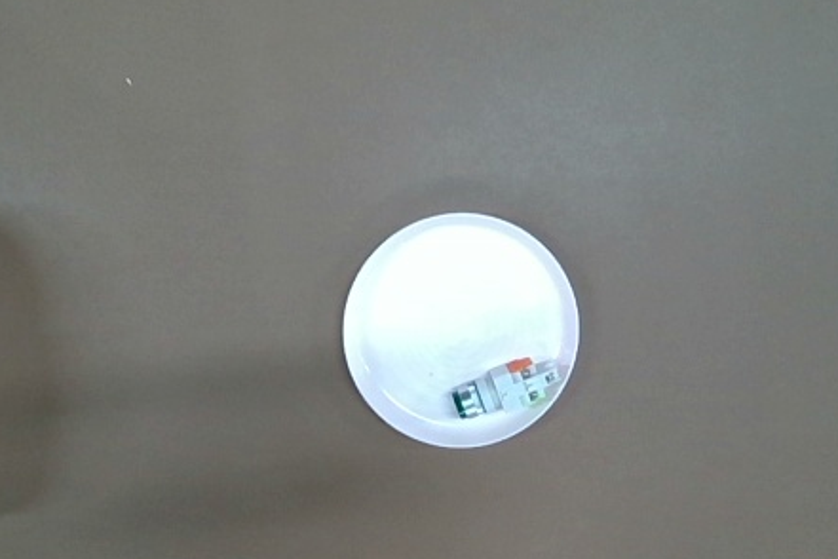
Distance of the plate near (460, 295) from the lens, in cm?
58.4 centimetres.
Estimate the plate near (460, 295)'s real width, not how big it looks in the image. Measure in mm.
186 millimetres.
